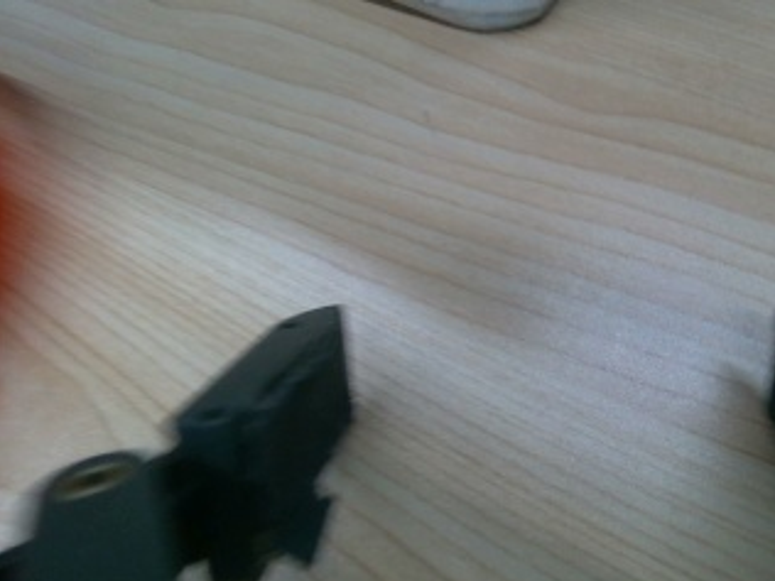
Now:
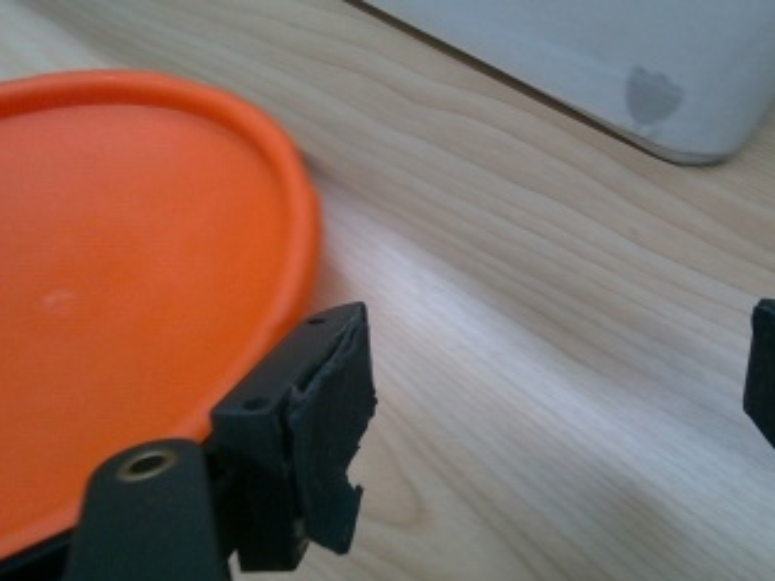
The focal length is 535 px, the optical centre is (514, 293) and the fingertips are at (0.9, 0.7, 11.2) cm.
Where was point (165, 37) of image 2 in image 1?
out of view
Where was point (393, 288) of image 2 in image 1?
[121, 222]
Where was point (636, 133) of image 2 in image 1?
[424, 0]
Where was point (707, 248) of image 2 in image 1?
[516, 120]
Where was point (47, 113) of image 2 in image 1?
out of view
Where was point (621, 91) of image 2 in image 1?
out of view
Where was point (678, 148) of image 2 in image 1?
[475, 10]
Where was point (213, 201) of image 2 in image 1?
out of view
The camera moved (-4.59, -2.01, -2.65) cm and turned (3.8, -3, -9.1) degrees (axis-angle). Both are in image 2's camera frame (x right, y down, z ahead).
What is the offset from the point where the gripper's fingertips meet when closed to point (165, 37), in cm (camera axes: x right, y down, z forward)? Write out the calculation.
Match in image 1: out of view, so can't triangulate
Depth ≈ 21.2 cm
Right of the camera ≈ -14.0 cm
Down from the camera ≈ -10.3 cm
From the fingertips = (right, down, depth) - fingertips = (-14.0, -10.3, 21.2) - (0.9, 0.7, 11.2) = (-14.9, -11.0, 10.0) cm
Is that point where the fingertips would close? no
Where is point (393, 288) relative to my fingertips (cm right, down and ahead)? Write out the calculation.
Match in image 1: (121, 222)
Lens distortion: small
Without the rotation = (121, 222) rotated by (-3.8, 3, 9.1) degrees = (179, 203)
Parallax in x = 179 - 393 = -214 px
Pixels from centre = 179 - 514 = -335 px
Depth = (focal length * move right - pixels from centre * move ahead) / parallax = (535 * (-4.59) - (-335) * (-2.65)) / (-214) = (-2455.65 - 887.75) / (-214) = -3343.4 / (-214) = 15.6 cm
Right of the camera = (x - centre x) * depth / focal length = (393 - 514) * 15.6 / 535 = -3.5 cm
Down from the camera = (y - centre y) * depth / focal length = (288 - 293) * 15.6 / 535 = -0.1 cm
From the fingertips = (right, down, depth) - fingertips = (-3.5, -0.1, 15.6) - (0.9, 0.7, 11.2) = (-4.4, -0.8, 4.4) cm
Is that point where the fingertips would close? no
